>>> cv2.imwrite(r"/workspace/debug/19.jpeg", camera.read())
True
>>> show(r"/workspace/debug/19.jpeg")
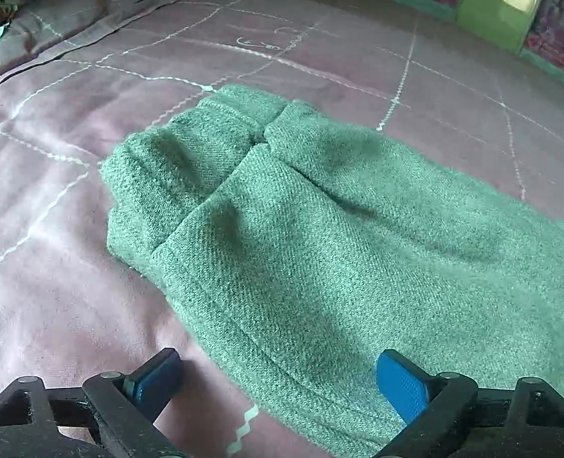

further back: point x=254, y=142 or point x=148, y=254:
point x=254, y=142
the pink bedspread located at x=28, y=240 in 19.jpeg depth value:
17.2 centimeters
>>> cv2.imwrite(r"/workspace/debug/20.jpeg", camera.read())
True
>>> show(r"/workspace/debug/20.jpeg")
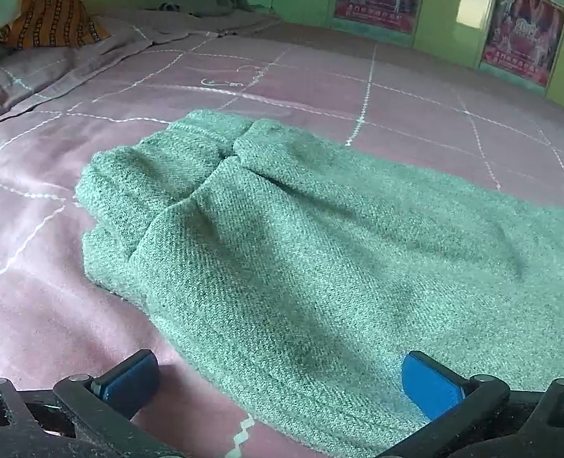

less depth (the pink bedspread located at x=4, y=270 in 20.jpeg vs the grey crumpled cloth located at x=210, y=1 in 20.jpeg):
the pink bedspread
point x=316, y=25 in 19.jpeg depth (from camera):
56.2 centimeters
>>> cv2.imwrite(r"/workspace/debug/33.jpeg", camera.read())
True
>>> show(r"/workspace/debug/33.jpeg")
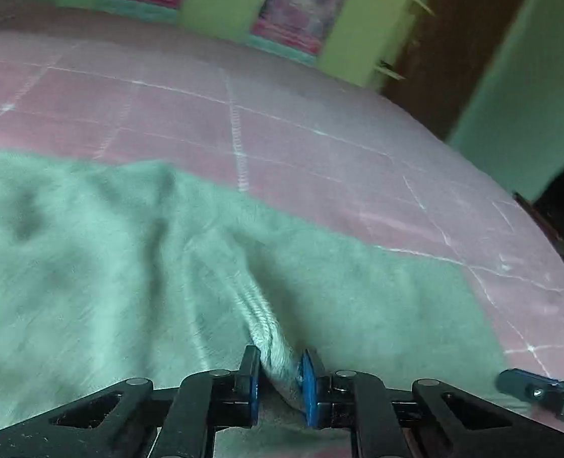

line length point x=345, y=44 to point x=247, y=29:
59.2 centimeters
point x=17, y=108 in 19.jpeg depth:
27.5 centimeters
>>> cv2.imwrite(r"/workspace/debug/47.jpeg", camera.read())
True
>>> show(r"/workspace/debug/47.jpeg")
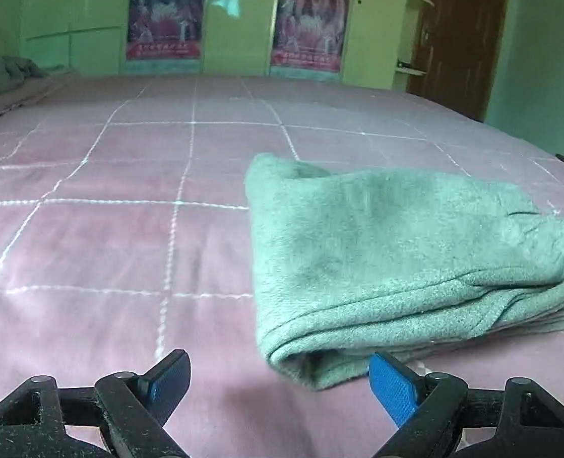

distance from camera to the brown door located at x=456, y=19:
254.8 centimeters
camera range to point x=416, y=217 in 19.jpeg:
20.3 centimeters
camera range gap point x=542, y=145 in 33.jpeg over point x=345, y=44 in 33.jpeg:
31.5 centimeters
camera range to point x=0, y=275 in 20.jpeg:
15.9 centimeters
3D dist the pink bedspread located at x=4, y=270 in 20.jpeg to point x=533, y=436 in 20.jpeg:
22.8 centimeters
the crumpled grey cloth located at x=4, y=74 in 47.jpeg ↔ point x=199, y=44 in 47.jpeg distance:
112.7 centimeters
